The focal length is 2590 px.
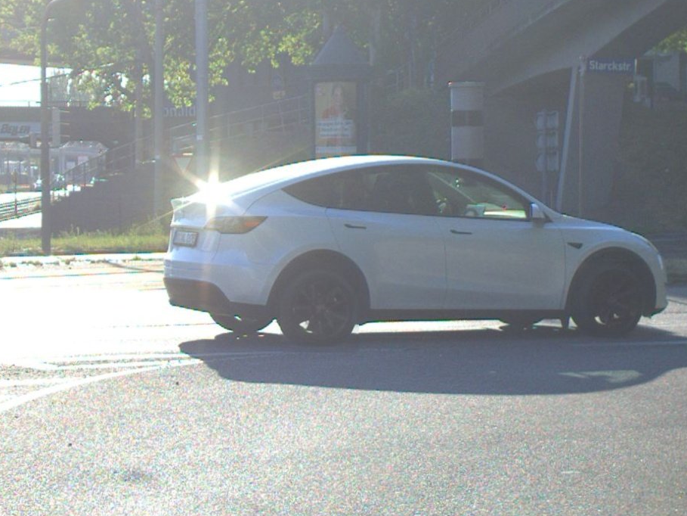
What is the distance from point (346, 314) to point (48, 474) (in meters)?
9.56

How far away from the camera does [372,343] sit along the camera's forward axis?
74.7 ft

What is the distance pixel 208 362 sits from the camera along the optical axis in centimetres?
2047

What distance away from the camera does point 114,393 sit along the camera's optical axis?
17.8 m

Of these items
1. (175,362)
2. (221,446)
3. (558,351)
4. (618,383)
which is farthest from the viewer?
(558,351)

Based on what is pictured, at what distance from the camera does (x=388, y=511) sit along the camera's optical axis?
463 inches

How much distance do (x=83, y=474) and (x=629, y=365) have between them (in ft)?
26.0

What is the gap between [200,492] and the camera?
12498mm

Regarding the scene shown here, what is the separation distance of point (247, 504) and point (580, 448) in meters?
3.20

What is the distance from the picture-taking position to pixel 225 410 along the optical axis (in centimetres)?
1660

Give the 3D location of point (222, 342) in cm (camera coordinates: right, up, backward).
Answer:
(-106, -73, -2262)

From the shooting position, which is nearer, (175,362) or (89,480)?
(89,480)

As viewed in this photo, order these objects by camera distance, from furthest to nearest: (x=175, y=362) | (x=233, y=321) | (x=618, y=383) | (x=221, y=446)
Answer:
(x=233, y=321) → (x=175, y=362) → (x=618, y=383) → (x=221, y=446)

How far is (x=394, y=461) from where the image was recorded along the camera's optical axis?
13.8 meters

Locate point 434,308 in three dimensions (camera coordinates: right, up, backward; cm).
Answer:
(79, -44, -2282)

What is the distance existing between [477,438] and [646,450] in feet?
3.29

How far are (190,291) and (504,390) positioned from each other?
4.49m

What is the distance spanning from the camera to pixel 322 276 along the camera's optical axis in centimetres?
2252

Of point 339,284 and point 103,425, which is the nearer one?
point 103,425

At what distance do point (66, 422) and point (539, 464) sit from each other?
10.8ft

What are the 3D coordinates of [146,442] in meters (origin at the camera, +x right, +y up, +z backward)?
(-1.12, -1.04, -14.69)

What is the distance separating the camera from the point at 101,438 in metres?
14.8
